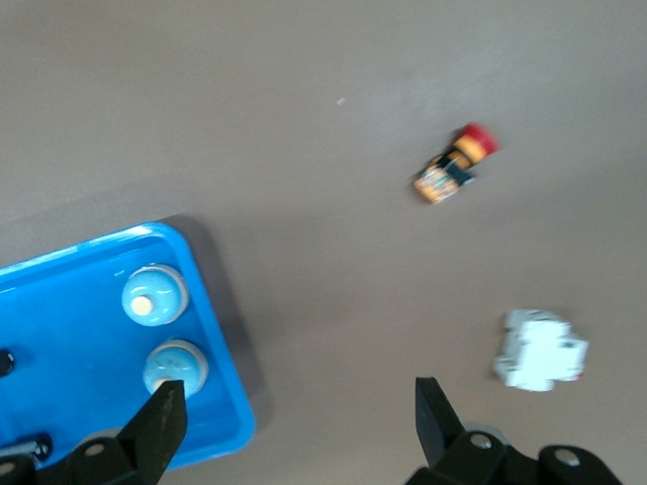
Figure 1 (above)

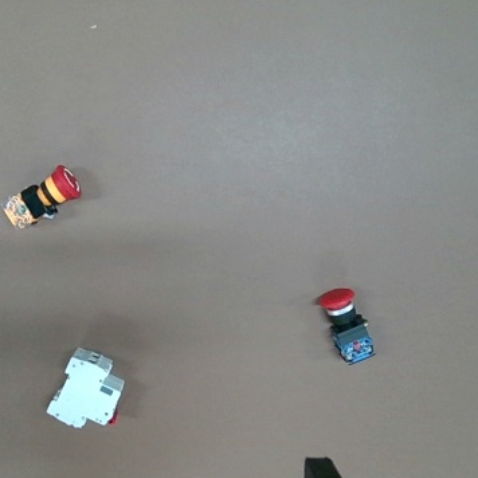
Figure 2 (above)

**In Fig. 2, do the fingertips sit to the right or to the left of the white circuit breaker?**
right

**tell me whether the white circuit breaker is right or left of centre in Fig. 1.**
right

